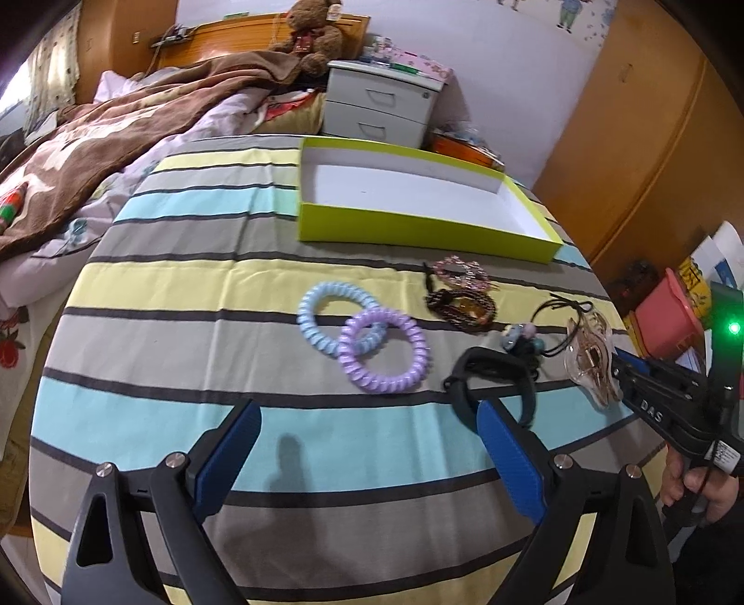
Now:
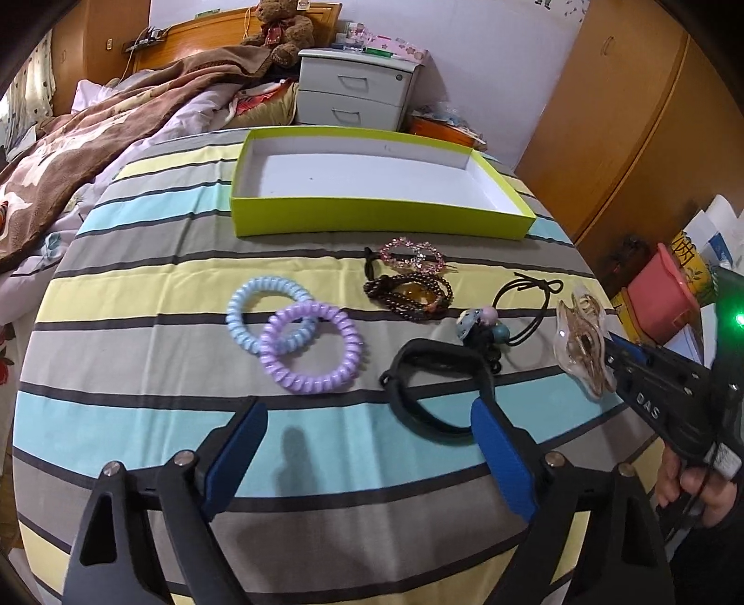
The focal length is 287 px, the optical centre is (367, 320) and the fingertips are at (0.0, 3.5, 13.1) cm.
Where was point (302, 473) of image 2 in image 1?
[377, 466]
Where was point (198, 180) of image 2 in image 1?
[249, 181]
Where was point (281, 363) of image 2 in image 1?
[359, 364]
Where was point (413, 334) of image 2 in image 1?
[468, 343]
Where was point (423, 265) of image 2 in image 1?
[472, 282]
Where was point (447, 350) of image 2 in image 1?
[500, 358]
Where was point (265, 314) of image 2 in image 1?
[336, 317]
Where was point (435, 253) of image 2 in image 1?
[481, 272]
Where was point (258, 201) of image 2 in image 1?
[325, 208]
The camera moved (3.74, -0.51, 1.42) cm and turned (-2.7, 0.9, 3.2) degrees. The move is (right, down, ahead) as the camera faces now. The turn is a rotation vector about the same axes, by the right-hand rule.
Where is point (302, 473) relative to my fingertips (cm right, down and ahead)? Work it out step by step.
Same point in image 1: (377, 466)
Lens distortion: too large to triangulate
Depth ≈ 11.9 cm
Right of the camera ≈ -3.1 cm
Down from the camera ≈ 7.2 cm
Offset = (right, down, depth) - fingertips = (-3.1, 7.2, 11.9) - (0.0, 3.5, 13.1) = (-3.1, 3.7, -1.2) cm
Would closing now pinch that exact spot? no
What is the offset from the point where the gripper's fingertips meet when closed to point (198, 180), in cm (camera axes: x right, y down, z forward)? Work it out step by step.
Same point in image 1: (249, 181)
Lens distortion: too large to triangulate
Depth ≈ 22.3 cm
Right of the camera ≈ -16.8 cm
Down from the camera ≈ -13.8 cm
Offset = (right, down, depth) - fingertips = (-16.8, -13.8, 22.3) - (0.0, 3.5, 13.1) = (-16.8, -17.3, 9.2) cm
Would closing now pinch that exact spot? no
